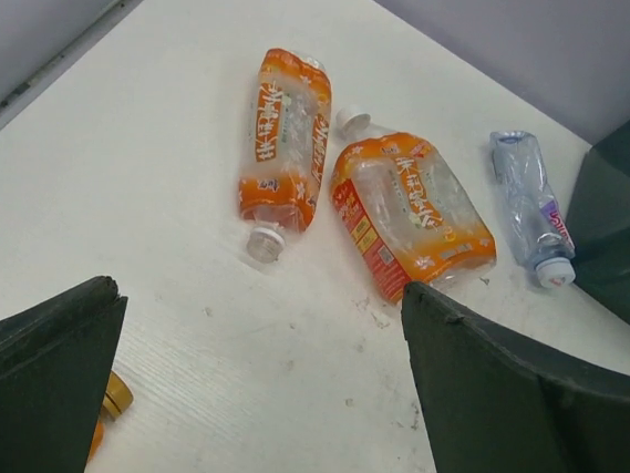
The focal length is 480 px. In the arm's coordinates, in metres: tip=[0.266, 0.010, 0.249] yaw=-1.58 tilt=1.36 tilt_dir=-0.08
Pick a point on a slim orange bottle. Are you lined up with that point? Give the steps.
Slim orange bottle: at (286, 151)
Spot straight below the gripper: (170, 392)
Gap right in the image ≈ 0.070 m
Gap up in the image ≈ 0.194 m
Image right, in the arm's axes = (cos(yaw), sin(yaw)) = (cos(-1.58), sin(-1.58)) = (-0.009, -1.000)
Image up, in the arm's axes = (-sin(yaw), cos(yaw)) = (1.000, -0.009)
Move = gap right × image right + gap up × image up = 0.070 × (-0.009, -1.000) + 0.194 × (1.000, -0.009) = (0.193, -0.072) m
New position = tip + move = (0.266, 0.010) + (0.193, -0.072) = (0.459, -0.062) m
Length of the move = √(0.193² + (-0.072)²) = 0.206 m
Lined up (within 0.02 m)? 0.206 ≥ 0.02, so no
